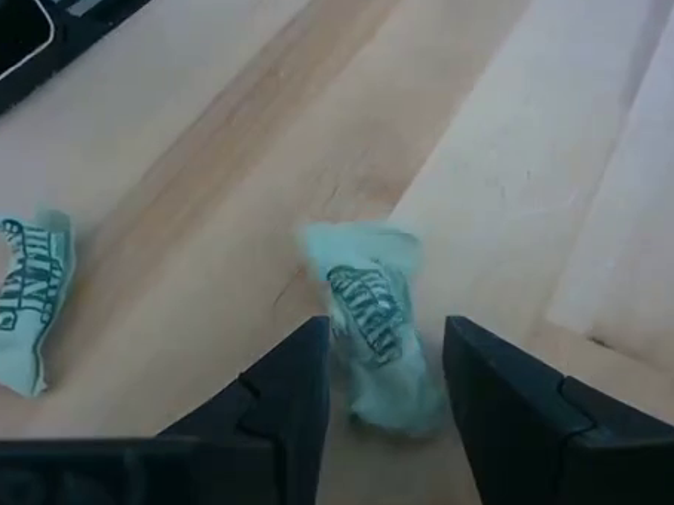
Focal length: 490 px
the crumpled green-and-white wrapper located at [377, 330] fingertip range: 0.6 cm
